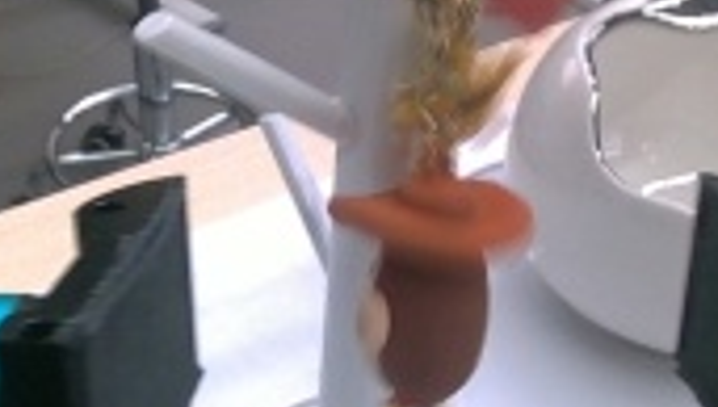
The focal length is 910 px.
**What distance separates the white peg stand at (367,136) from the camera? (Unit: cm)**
18 cm from the camera.

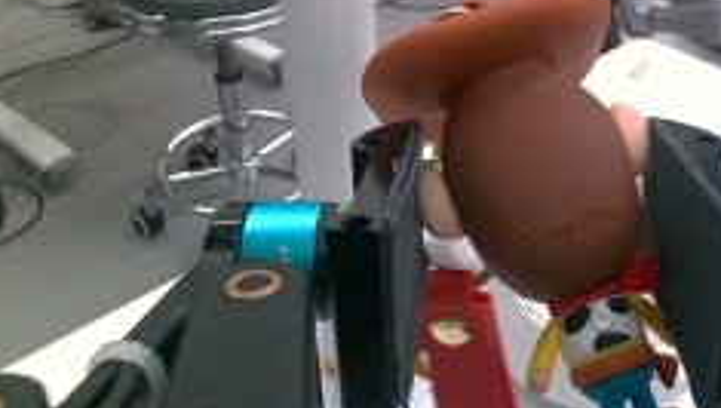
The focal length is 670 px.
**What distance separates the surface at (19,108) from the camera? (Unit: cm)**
173 cm from the camera.

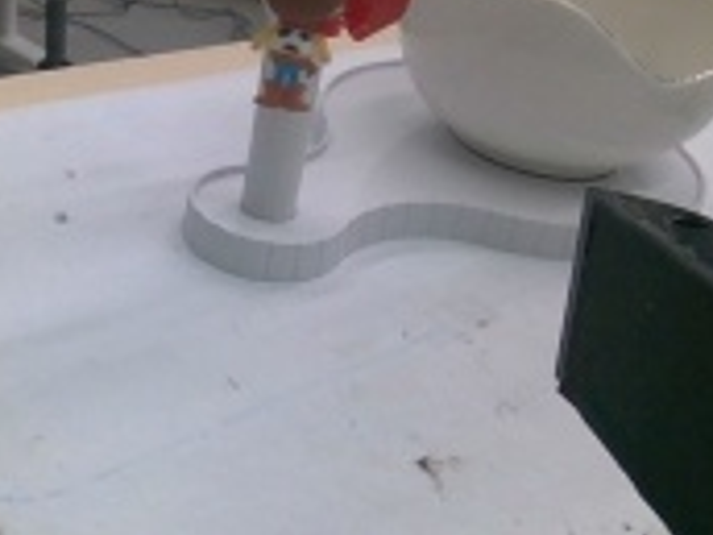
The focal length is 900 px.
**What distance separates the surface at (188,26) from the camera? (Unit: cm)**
242 cm from the camera.

